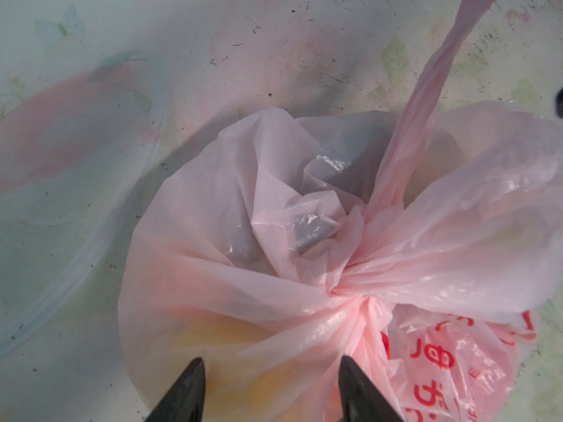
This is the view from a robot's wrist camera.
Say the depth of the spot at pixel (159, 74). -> It's about 22.4 cm away.
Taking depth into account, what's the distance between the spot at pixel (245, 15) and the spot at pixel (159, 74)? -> I'd say 10.3 cm.
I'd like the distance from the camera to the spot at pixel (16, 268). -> It's about 17.6 cm away.
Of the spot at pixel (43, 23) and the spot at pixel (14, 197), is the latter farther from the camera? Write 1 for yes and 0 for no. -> 0
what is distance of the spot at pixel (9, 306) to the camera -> Approximately 17.0 cm.
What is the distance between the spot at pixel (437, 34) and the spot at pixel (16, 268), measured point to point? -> It's about 43.8 cm.
